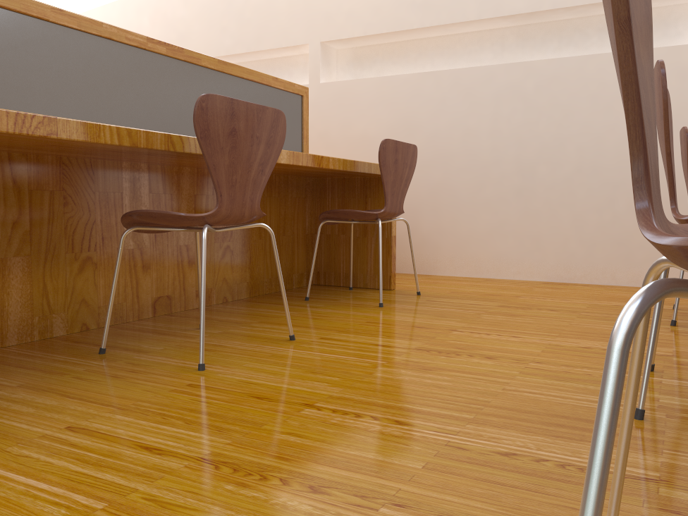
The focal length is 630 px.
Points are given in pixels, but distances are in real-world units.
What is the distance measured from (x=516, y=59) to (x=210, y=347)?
272 cm

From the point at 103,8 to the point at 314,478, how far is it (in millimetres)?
4980

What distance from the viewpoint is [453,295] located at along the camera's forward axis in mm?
2889

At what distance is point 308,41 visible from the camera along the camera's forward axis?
4078 millimetres

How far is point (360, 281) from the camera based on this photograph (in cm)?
315

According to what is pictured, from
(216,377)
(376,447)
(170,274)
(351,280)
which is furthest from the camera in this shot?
(351,280)

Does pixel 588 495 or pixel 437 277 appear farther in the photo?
pixel 437 277

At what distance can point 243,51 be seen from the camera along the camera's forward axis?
4.33 meters

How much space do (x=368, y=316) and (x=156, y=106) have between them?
3.65 feet

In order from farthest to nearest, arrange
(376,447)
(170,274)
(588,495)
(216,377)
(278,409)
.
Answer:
1. (170,274)
2. (216,377)
3. (278,409)
4. (376,447)
5. (588,495)

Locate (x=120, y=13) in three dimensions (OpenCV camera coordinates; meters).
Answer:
(-1.74, -1.89, 4.87)

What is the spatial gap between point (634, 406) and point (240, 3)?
4253 millimetres

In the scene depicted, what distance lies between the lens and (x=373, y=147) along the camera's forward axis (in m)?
3.90

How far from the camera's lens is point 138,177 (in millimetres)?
2219

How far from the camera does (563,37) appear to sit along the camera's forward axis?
353cm

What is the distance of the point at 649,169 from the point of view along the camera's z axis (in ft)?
1.33

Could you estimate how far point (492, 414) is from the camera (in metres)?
1.22

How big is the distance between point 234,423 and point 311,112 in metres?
3.19

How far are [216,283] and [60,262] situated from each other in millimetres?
743

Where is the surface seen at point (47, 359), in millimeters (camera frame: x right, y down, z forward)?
(-788, 269, 1670)

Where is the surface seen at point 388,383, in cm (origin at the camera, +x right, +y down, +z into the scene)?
(10, 29, 144)

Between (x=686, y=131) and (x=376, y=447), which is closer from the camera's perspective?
(x=376, y=447)

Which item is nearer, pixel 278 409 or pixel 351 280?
pixel 278 409
